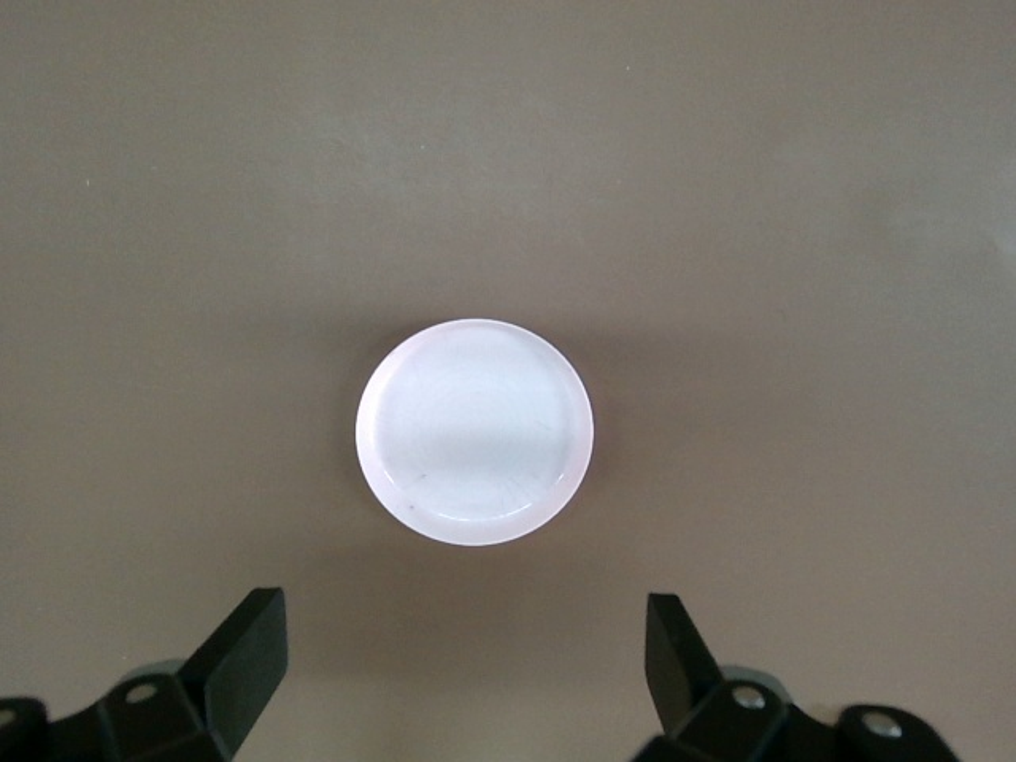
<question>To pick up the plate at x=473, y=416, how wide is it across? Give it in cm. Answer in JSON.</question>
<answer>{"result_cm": 18.7}</answer>
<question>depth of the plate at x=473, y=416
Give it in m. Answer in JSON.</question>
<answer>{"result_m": 0.494}</answer>
